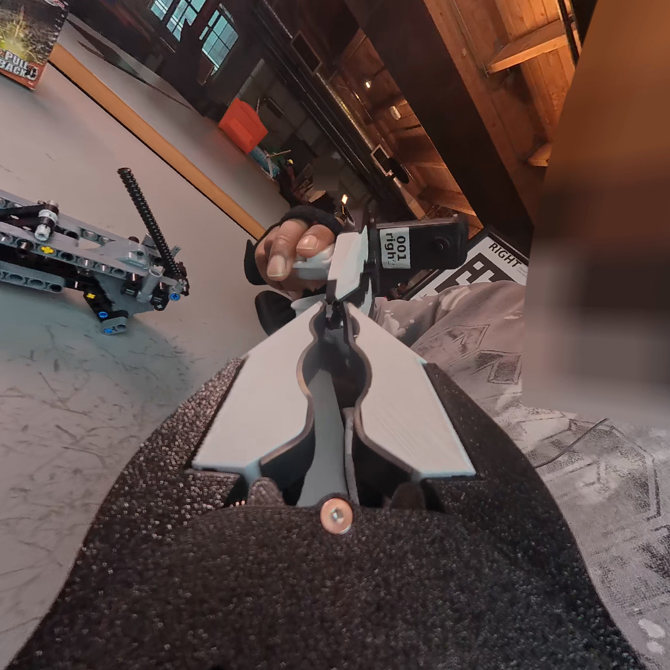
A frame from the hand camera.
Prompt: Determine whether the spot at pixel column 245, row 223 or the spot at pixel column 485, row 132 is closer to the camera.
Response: The spot at pixel column 245, row 223

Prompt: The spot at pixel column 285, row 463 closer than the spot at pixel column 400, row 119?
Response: Yes

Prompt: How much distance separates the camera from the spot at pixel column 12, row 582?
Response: 99 millimetres

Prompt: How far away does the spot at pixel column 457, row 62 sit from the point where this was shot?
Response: 3100 millimetres

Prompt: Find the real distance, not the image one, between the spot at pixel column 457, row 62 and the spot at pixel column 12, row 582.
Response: 4550 millimetres

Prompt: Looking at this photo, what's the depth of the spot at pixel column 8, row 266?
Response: 154 millimetres

